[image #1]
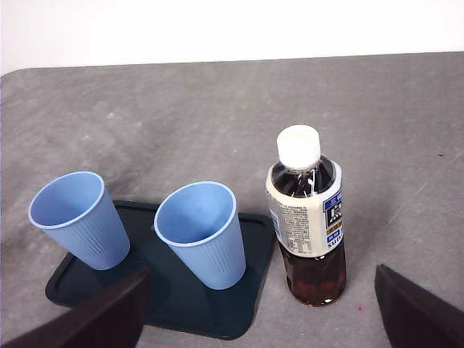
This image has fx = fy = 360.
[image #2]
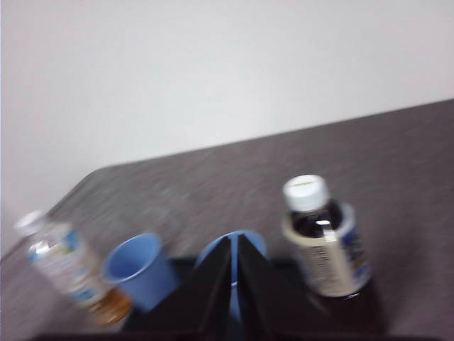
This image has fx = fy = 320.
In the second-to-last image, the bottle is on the right.
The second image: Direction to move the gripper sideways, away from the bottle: right.
